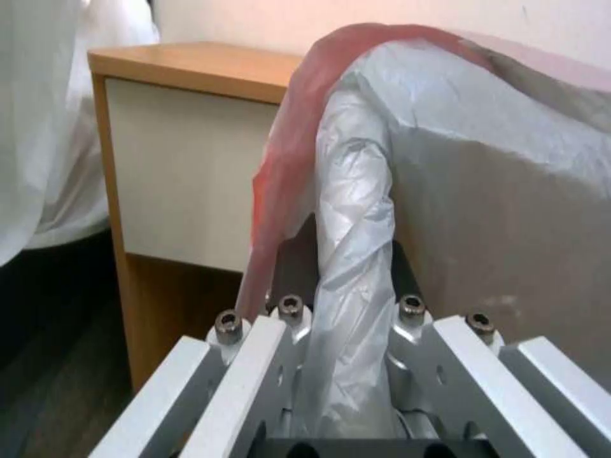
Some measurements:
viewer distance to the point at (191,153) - 305mm
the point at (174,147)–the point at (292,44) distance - 344mm
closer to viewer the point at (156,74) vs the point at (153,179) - the point at (156,74)
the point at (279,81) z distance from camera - 288mm
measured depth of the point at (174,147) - 304mm
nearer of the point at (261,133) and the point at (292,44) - the point at (261,133)
